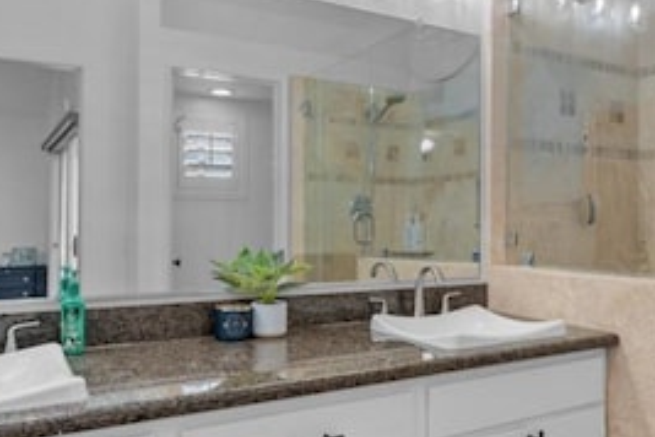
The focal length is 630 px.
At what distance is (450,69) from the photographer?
242 cm

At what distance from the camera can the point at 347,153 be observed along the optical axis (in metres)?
2.18

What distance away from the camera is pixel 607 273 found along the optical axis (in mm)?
2080

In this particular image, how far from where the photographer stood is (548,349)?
175cm

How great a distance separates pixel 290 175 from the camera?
2.02 metres

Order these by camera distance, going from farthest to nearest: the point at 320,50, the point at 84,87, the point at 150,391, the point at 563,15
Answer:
the point at 563,15 → the point at 320,50 → the point at 84,87 → the point at 150,391

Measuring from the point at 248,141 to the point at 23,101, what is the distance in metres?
0.62

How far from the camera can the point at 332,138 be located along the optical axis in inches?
84.3

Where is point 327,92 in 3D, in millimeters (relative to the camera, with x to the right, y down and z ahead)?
(8, -429, 2123)

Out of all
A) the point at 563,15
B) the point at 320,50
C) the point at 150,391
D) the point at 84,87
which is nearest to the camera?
the point at 150,391

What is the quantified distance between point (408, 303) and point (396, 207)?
0.35m

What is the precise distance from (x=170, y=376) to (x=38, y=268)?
533 millimetres

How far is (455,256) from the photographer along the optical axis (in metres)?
2.44

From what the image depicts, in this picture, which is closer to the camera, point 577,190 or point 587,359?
point 587,359

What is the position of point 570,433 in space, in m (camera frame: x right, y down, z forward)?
(0.73, 0.64, 1.83)

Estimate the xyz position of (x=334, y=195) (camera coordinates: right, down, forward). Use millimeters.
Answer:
(33, -80, 2137)

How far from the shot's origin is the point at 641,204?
95.1 inches

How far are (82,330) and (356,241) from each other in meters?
0.95

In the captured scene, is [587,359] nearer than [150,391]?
No

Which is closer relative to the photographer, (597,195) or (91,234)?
(91,234)

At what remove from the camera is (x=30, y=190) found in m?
1.66

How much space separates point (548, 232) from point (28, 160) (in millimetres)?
1800

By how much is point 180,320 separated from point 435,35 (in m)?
1.41
